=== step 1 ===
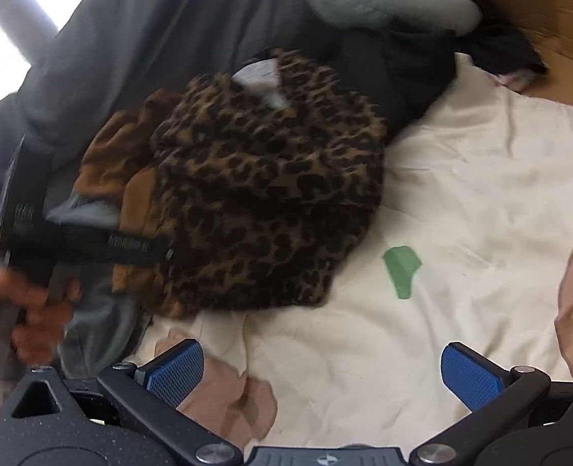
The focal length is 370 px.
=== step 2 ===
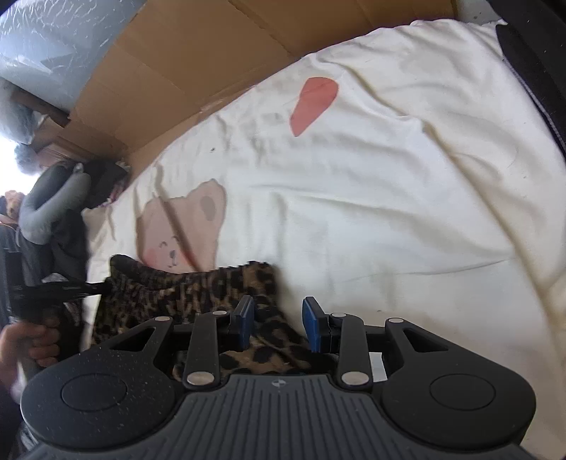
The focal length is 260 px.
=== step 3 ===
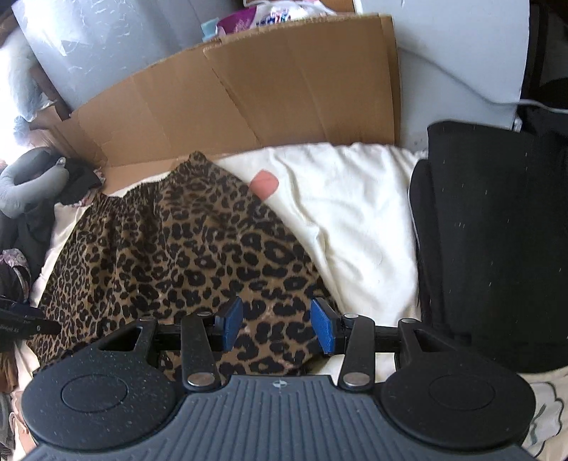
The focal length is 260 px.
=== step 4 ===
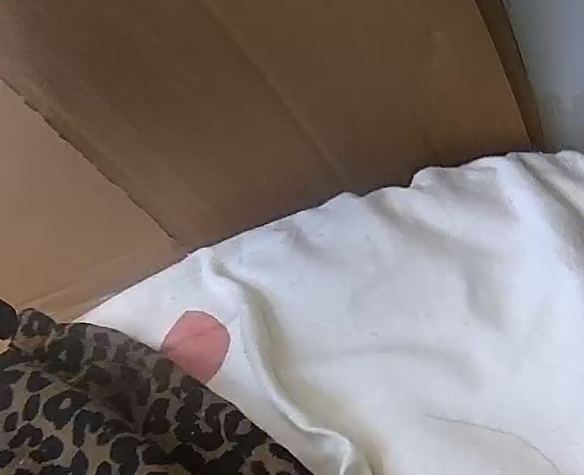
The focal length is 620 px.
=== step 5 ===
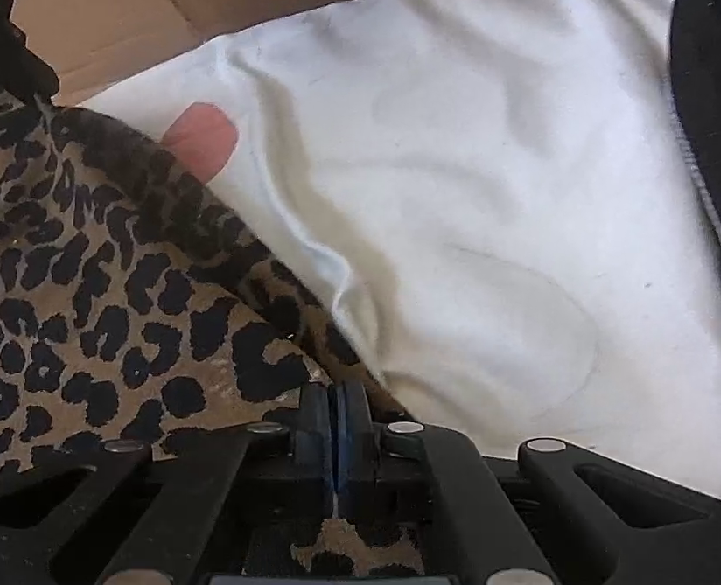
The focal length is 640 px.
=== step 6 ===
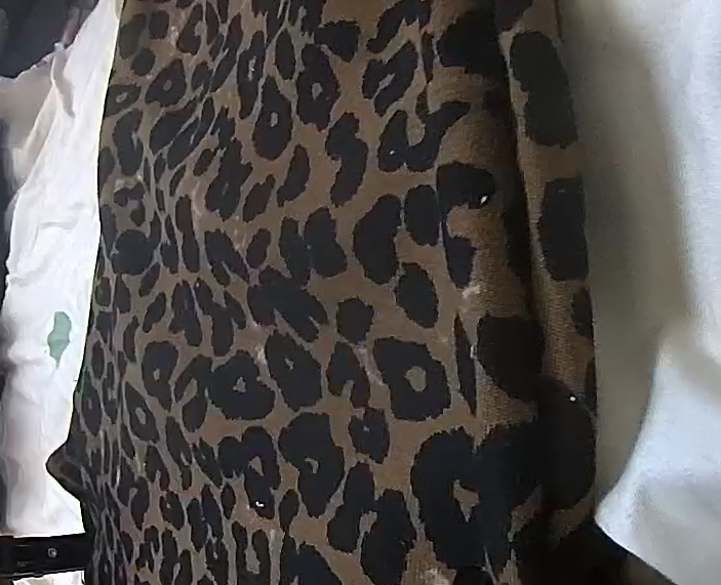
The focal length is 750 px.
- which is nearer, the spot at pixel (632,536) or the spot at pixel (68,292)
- The spot at pixel (632,536) sits closer.
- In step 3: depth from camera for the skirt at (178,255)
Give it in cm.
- 32.5 cm from the camera.
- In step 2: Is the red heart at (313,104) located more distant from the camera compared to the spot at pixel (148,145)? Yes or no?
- No
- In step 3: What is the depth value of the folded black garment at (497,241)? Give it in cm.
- About 18.9 cm.
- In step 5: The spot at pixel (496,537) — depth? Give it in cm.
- Maybe 6.6 cm.
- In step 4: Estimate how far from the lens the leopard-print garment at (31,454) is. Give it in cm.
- Estimated at 27.4 cm.
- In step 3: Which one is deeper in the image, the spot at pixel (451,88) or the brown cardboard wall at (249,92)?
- The brown cardboard wall at (249,92) is more distant.
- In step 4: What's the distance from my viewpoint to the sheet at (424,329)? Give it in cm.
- The camera is 24.6 cm from the sheet at (424,329).
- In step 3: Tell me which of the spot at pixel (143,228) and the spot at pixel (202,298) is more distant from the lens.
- The spot at pixel (143,228), by depth.
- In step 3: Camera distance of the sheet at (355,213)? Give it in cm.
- The depth is 29.5 cm.
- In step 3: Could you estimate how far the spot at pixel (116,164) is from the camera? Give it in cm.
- Depth: 63.4 cm.
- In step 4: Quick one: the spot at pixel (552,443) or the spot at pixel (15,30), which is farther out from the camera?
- The spot at pixel (15,30) is further away.
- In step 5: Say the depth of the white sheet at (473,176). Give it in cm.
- 21.1 cm or so.
